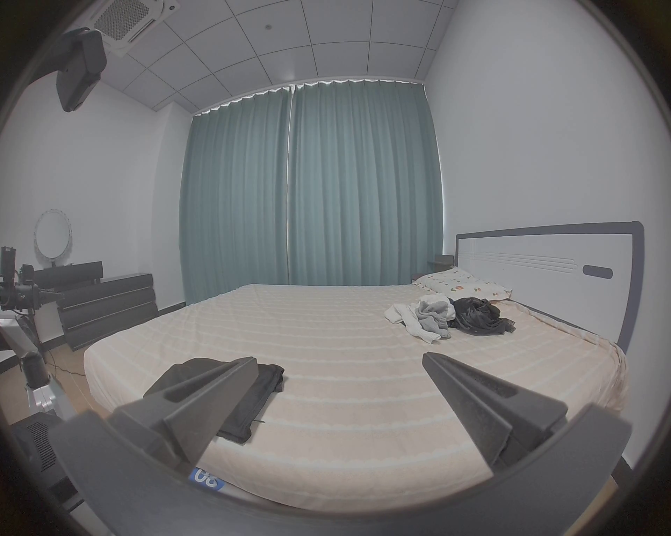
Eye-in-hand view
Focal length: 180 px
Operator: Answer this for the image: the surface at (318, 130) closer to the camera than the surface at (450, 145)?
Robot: no
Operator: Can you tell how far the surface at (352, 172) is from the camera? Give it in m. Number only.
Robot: 1.77
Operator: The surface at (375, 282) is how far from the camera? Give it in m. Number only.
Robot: 1.89
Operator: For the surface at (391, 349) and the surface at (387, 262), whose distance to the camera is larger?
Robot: surface at (387, 262)
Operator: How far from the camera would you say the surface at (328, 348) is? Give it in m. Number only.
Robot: 0.58
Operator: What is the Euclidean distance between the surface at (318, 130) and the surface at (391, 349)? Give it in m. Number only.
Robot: 2.20
